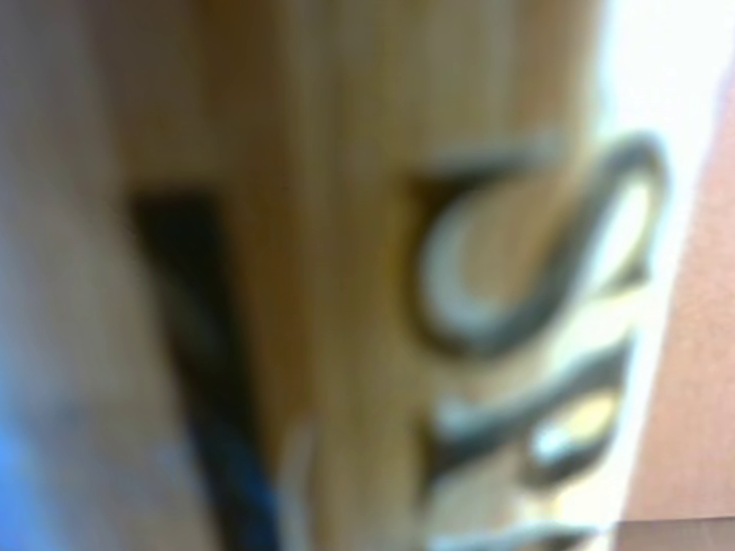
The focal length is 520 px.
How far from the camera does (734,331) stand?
1.055ft

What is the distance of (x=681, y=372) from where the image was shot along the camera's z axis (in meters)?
0.36

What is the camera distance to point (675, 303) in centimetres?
30.2

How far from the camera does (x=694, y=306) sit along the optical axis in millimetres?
303

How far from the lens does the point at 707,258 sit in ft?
0.89

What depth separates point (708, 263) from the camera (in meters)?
0.27

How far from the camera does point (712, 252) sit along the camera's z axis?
26.8cm
